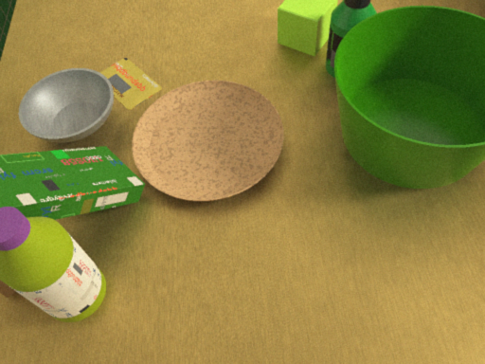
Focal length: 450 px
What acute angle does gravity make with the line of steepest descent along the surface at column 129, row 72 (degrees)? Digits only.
90
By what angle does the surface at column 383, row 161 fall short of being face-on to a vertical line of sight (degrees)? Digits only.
79
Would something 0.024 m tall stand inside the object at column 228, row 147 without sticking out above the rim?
No.
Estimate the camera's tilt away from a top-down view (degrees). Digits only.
33
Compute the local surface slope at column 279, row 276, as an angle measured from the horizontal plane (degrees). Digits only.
0
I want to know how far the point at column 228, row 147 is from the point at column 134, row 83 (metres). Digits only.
0.171
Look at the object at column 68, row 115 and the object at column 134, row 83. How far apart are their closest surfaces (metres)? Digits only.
0.020
